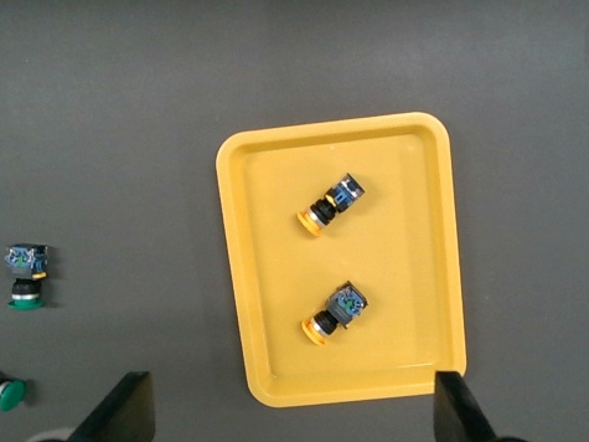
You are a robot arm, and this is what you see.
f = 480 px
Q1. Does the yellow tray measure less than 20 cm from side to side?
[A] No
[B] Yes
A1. A

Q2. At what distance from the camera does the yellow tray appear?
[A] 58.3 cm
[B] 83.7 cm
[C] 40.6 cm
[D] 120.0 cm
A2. A

